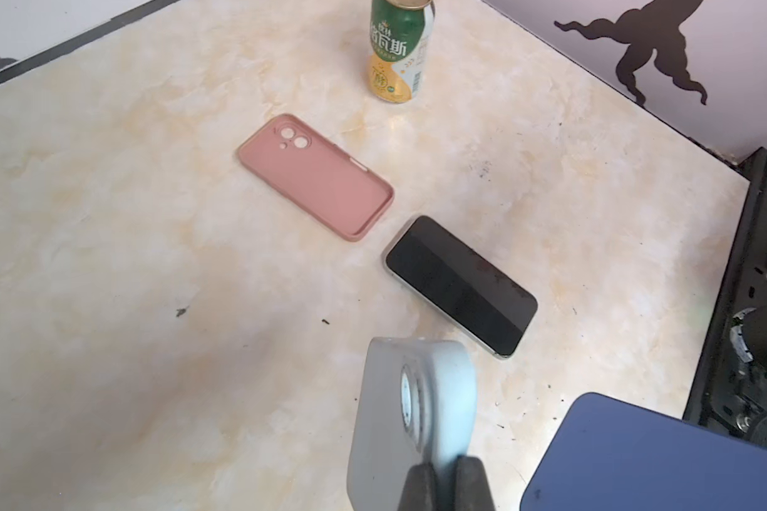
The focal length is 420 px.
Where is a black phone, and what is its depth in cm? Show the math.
Location: (460, 285)
Edge pixels: (399, 236), (524, 333)
Span in pixels = √((524 - 399)² + (333 - 236)²) = 158 px
True span ≈ 14.8 cm
Distance from the camera = focal length · true span / span in pixels = 420 · 14.8 / 158 = 39.3 cm
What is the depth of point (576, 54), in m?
0.700
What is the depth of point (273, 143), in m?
0.439
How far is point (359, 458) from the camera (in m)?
0.153
